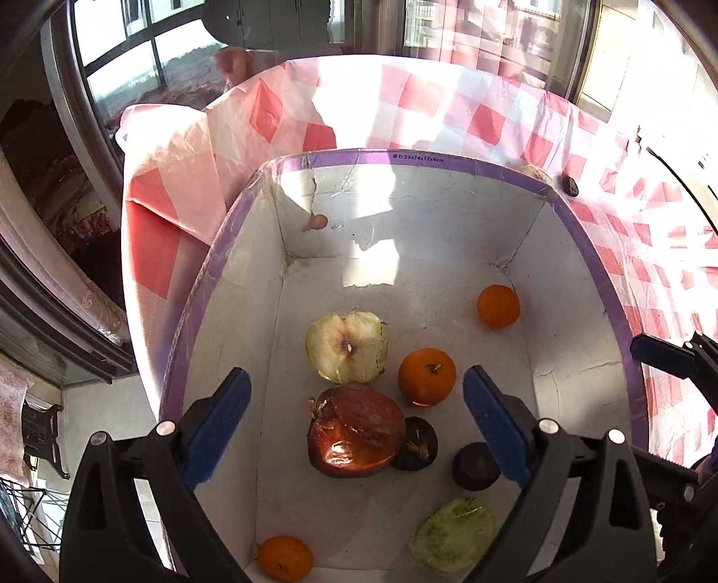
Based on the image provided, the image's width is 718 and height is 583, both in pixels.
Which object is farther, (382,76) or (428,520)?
(382,76)

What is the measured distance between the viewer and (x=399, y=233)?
25.6cm

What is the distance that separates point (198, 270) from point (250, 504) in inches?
6.76

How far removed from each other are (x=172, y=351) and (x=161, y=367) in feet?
0.047

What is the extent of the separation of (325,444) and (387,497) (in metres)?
0.082

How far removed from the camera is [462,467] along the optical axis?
161 millimetres

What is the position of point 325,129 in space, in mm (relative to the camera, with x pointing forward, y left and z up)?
(305, 41, 211)

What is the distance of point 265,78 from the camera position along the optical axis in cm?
20.1

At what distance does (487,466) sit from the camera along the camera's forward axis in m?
0.158

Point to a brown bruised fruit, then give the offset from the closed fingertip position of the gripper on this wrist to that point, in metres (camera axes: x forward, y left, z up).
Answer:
[354, 430], offset (0.014, 0.002, -0.042)

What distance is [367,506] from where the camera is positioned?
0.164 meters

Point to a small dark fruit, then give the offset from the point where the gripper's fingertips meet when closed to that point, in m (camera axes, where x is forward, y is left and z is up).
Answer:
[570,185], offset (0.234, -0.387, 0.234)

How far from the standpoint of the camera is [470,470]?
0.518ft

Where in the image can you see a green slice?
(455, 540)

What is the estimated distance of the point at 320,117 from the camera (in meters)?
0.298

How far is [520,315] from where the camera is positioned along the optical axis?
0.246 metres

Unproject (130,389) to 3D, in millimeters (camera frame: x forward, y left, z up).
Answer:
(741, 866, -357)

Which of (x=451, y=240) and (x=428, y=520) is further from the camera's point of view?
(x=451, y=240)

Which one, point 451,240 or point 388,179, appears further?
point 451,240

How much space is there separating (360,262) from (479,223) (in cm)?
12.3

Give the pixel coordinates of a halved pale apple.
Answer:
(346, 347)
